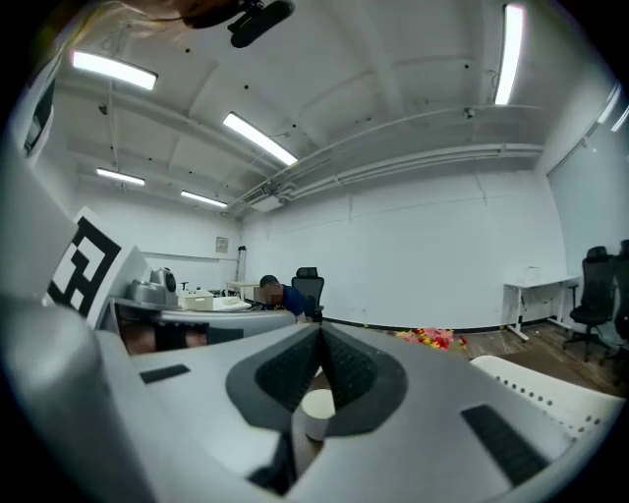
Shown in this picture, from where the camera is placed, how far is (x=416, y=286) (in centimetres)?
211.8

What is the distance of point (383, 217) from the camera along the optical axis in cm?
252.9

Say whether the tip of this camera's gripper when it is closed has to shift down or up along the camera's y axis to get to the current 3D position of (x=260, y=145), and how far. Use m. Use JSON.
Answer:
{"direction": "up", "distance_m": 1.503}

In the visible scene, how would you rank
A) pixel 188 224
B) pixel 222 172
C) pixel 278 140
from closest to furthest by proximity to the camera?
pixel 278 140, pixel 222 172, pixel 188 224

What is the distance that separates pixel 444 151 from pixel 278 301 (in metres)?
2.930

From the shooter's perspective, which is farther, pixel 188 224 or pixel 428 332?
pixel 188 224

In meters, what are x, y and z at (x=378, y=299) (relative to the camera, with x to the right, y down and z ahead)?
(0.996, 0.849, 2.421)

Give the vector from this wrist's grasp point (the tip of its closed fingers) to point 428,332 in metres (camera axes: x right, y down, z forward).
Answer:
(0.300, 0.171, 0.215)

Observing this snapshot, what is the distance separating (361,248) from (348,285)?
74.6 centimetres

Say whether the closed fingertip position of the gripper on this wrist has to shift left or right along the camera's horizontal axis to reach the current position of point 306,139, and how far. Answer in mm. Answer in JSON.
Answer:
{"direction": "left", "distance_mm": 302}

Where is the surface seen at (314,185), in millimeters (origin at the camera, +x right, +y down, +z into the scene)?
(-128, -1265, 2726)

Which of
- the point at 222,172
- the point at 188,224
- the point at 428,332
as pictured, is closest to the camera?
the point at 428,332

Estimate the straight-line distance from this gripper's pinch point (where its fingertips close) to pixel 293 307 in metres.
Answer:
1.390

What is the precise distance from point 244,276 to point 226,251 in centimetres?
109.6

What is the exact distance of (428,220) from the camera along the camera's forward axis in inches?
83.13

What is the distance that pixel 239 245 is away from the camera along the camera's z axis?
16.570 feet

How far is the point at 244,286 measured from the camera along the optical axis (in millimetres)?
3072

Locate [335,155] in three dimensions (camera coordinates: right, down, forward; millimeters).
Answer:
(281, -1910, 2680)

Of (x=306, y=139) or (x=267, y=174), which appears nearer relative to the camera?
(x=306, y=139)

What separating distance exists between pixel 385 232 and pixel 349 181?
114.1 cm

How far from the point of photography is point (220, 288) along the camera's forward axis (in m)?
4.344

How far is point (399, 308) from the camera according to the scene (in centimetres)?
221.5

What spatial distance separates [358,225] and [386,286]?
1236 millimetres

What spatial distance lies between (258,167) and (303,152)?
1.030m

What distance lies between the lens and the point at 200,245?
12.832 ft

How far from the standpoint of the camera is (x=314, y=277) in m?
2.125

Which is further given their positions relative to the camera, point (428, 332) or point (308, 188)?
point (308, 188)
